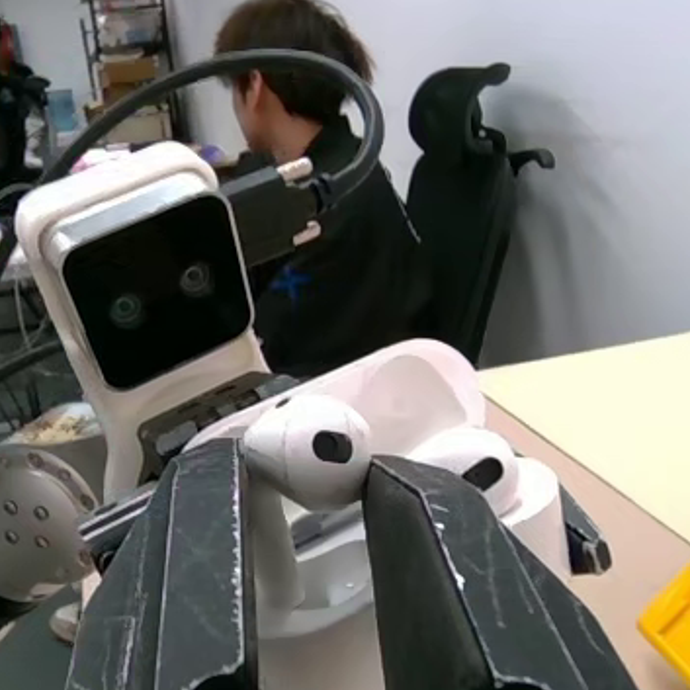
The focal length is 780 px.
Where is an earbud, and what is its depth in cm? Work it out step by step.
Position in the image: (479, 456)
Edge pixels: (437, 436), (519, 488)
Size in the image = √((519 − 437)² + (488 − 436)²) = 97 px
Real size ≈ 1.5 cm
Distance = focal length × real size / size in the image = 780 × 1.5 / 97 = 12.1 cm
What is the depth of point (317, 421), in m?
0.098
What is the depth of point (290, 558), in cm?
11.2
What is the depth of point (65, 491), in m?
0.263
